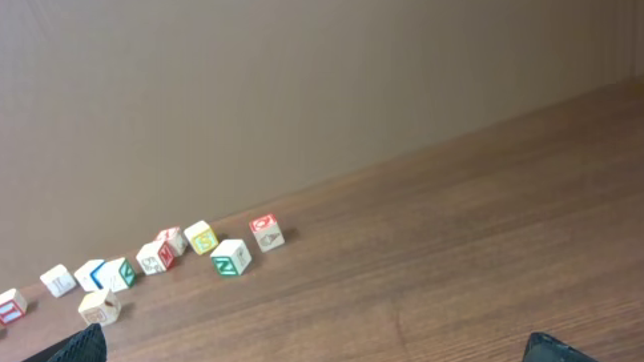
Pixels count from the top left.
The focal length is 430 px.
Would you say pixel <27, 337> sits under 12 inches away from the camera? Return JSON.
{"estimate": false}
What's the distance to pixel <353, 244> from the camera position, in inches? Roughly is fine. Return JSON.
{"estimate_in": 18}
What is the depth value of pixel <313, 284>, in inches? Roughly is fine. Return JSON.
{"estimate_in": 17}
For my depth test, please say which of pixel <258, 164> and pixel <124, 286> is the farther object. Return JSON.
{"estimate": "pixel <258, 164>"}
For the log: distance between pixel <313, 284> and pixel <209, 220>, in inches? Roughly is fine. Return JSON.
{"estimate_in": 11}
